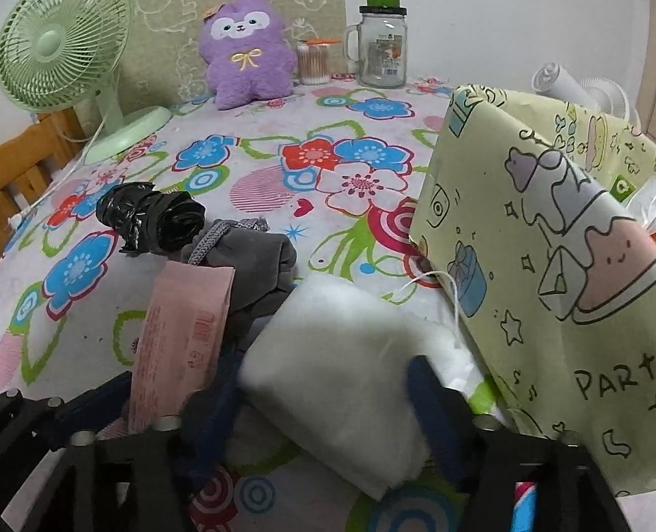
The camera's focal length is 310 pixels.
The Euclidean distance from the pale yellow cartoon-print bag at [577, 262] to the spot at [237, 483] measures 5.6 in.
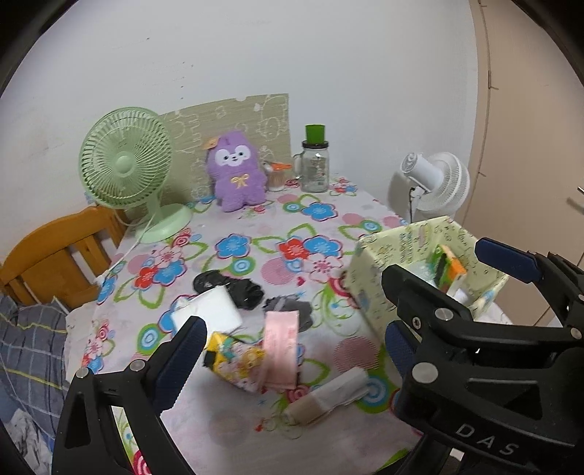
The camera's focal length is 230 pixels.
The Euclidean distance from the orange-green pack at [450, 268] to the purple plush at [237, 171] measures 19.6 in.
